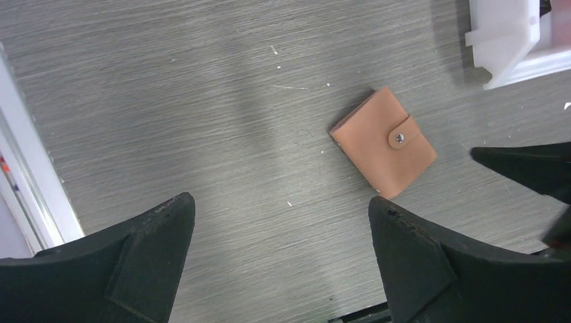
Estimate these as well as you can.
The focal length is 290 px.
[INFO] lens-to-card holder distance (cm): 30.6
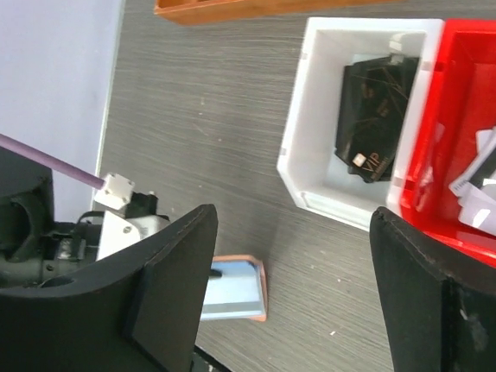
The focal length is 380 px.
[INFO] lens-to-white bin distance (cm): 34.9
